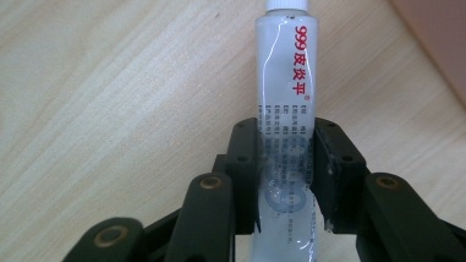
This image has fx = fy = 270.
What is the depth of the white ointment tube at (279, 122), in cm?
9.6
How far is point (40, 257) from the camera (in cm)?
13.4
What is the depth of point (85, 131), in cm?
12.6
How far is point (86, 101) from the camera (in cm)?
12.4
